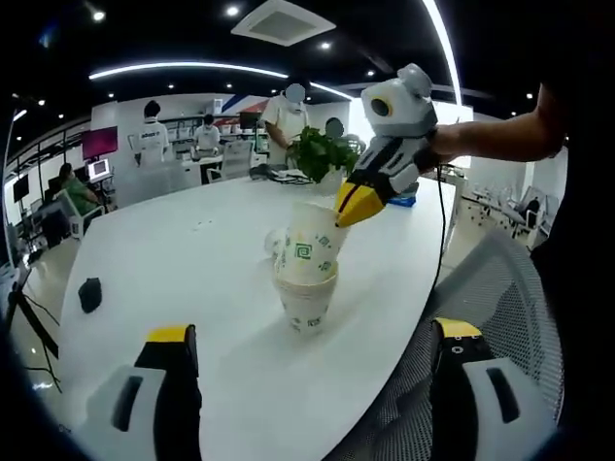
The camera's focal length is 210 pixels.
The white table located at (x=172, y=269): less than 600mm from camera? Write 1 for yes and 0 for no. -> 1
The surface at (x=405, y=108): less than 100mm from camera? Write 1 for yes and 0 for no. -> 0
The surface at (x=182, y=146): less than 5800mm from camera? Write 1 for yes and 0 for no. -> 1
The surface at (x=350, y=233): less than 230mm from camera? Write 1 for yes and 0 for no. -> 0
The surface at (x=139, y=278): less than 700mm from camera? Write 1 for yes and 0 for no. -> 1
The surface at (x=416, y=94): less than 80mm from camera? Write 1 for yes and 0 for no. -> 0
